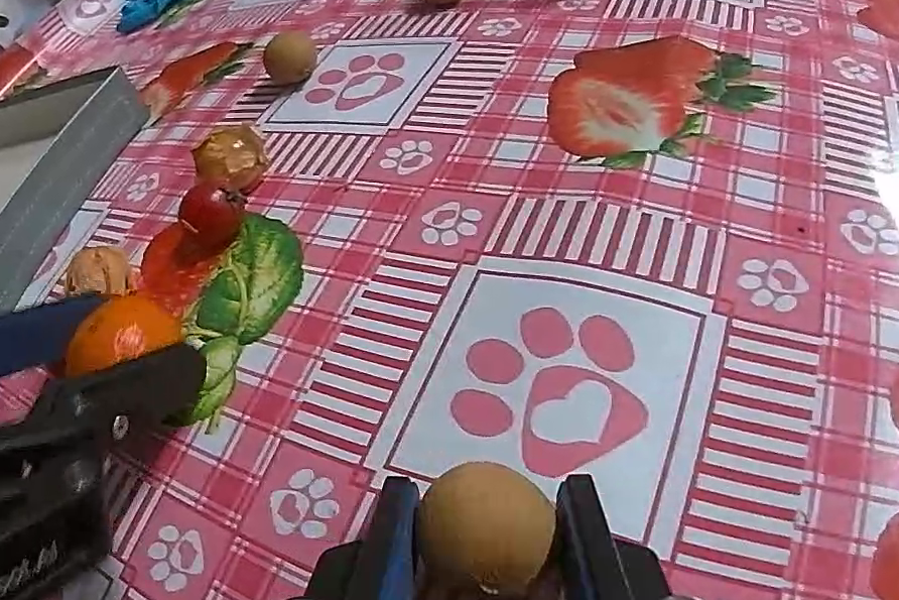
The span of the small round brown longan from edge to edge is 2.5cm.
The camera is separated from the mandarin by 15.4cm.
The distance from the camera to the small round brown longan is 10.5cm.
